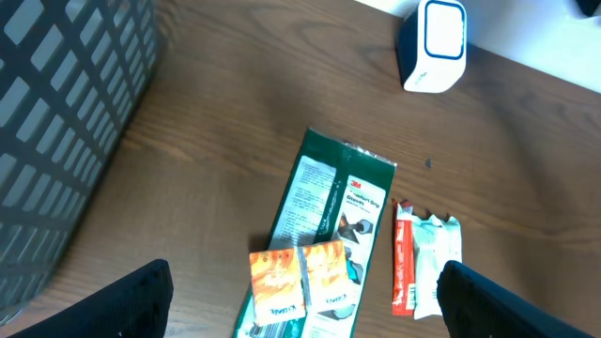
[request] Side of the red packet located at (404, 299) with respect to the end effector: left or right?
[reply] right
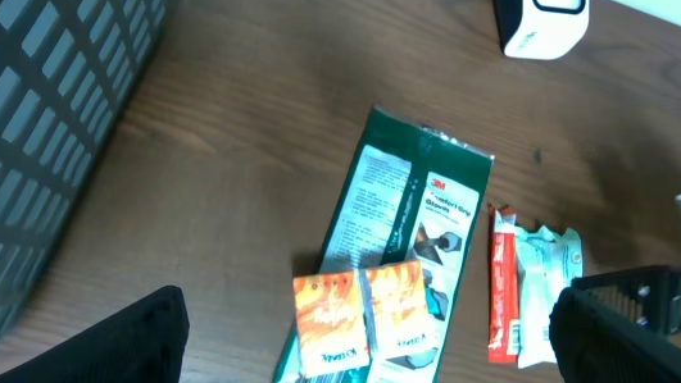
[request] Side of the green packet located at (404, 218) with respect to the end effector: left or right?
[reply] right
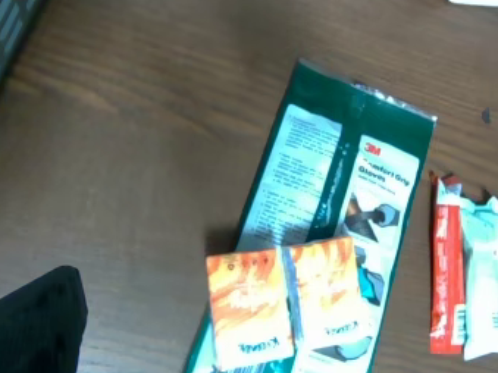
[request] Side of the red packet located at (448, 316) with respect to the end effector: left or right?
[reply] right
